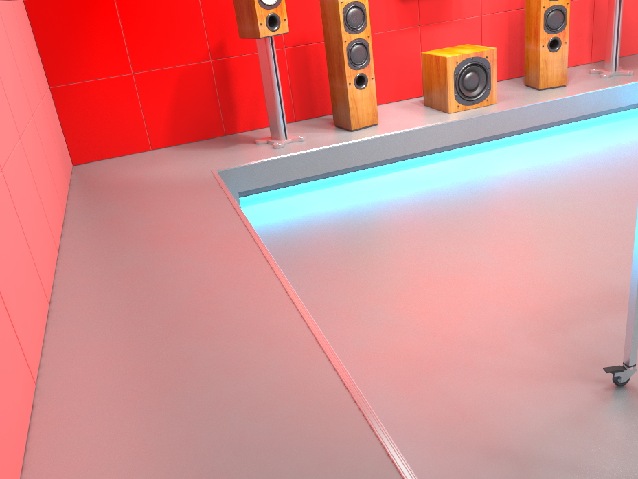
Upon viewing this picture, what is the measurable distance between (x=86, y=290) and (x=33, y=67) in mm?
1657

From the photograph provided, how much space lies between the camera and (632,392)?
1.75 m

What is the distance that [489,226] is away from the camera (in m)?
2.89

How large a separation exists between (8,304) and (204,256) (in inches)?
32.9

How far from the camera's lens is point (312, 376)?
5.22 ft

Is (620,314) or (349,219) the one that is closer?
(620,314)

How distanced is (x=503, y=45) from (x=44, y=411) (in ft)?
13.5

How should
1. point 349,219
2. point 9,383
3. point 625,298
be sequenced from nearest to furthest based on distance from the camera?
1. point 9,383
2. point 625,298
3. point 349,219

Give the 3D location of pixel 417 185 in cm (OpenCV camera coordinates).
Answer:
(57, -31, 352)

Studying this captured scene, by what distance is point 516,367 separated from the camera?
1914mm

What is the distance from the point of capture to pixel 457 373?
192 centimetres

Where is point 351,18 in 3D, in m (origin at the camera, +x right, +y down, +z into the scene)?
(0.19, -1.30, 3.58)

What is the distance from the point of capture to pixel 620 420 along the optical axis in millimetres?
1650

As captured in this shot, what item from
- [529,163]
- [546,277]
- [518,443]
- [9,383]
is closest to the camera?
[9,383]

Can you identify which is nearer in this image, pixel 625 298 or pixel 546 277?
pixel 625 298

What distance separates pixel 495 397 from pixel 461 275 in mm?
768

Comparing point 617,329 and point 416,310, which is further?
point 416,310

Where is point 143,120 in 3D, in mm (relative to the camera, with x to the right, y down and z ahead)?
(-1134, -770, 3953)

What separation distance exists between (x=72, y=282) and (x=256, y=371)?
1.03 m

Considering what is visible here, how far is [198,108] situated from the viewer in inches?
159

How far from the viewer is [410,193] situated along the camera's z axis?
3.42m

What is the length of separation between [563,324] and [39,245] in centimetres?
189

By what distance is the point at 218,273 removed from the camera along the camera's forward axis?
2223mm
